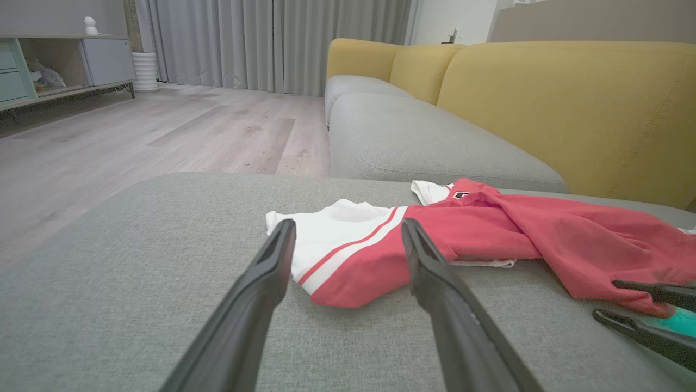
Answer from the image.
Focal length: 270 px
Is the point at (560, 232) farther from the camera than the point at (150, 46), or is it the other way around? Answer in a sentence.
Measured from the camera, the farther of the point at (560, 232) and the point at (150, 46) is the point at (150, 46).
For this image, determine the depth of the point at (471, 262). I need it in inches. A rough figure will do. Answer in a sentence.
Seen from the camera, the point at (471, 262) lies at a depth of 10 in.
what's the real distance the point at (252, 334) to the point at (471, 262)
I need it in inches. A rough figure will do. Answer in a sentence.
A string stretched from the point at (252, 334) to the point at (471, 262) would measure 9 in.
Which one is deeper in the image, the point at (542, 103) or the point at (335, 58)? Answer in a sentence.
Looking at the point at (335, 58) and the point at (542, 103), the one further back is the point at (335, 58).
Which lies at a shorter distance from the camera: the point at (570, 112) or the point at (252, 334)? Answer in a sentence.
Of the point at (570, 112) and the point at (252, 334), the camera is closer to the point at (252, 334).
